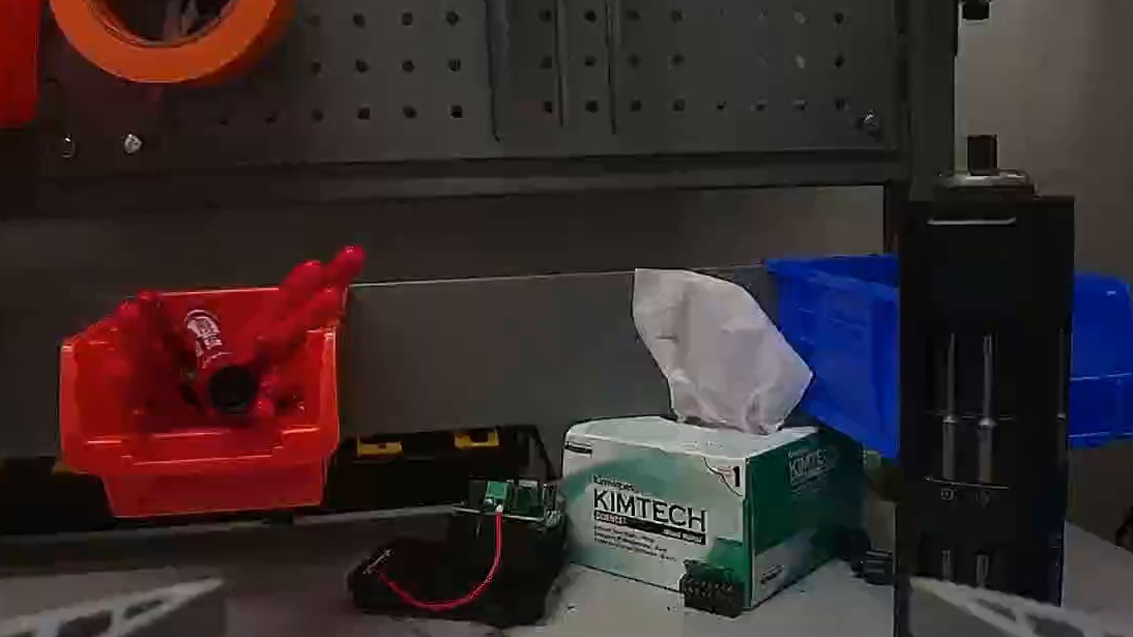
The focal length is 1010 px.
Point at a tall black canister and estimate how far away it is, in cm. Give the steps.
Location: (980, 453)
Endpoints: (896, 462), (1067, 465)
Size in the image = √((1067 − 896)² + (465 − 462)²) = 171 px
Physical size ≈ 5.7 cm
Distance from the camera = focal length × physical size / size in the image = 1010 × 5.7 / 171 = 33.7 cm
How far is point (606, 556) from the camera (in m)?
0.54
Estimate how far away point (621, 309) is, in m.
0.55
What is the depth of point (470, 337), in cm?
54.1
